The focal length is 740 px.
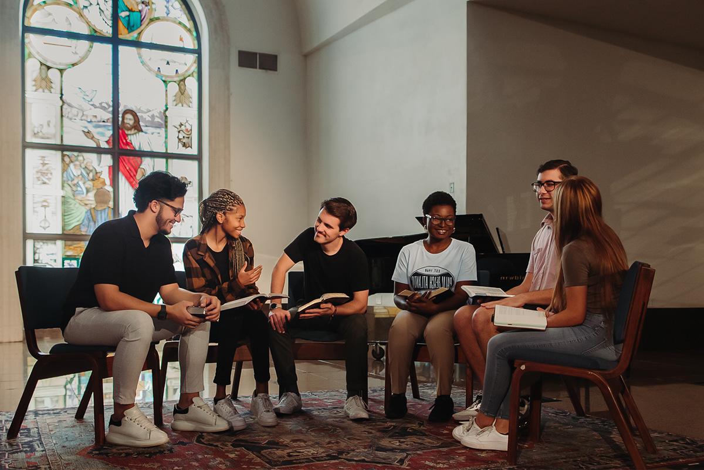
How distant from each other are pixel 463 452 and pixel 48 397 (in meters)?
2.61

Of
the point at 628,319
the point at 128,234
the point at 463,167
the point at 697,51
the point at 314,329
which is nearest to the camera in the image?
the point at 628,319

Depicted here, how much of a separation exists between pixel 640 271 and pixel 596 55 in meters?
5.31

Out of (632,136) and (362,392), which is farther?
(632,136)

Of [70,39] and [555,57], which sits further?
[70,39]

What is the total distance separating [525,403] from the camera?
3215 mm

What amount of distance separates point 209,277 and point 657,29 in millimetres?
5700

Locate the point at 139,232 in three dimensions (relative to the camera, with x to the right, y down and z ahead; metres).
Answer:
(-0.91, -0.01, 3.17)

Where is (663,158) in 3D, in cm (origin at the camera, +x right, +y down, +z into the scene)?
(321, -78, 765)

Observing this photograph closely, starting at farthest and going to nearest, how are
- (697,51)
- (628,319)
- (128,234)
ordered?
(697,51) > (128,234) > (628,319)

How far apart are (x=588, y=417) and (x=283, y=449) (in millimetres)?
1610

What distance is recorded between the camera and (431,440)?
3115 millimetres

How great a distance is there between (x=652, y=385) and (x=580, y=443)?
84.8 inches

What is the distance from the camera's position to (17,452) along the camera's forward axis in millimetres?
2867

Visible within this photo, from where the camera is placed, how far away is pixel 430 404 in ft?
13.3

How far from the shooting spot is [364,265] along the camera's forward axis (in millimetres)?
3805

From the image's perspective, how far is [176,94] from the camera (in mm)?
9227

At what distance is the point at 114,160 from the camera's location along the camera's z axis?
29.0 feet

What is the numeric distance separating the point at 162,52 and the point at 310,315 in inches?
257

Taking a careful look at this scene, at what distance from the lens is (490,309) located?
3.28 meters

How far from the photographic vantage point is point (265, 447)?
2990 millimetres

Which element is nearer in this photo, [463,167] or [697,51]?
[463,167]

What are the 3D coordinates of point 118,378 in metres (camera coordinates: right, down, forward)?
(-0.94, 0.57, 2.99)
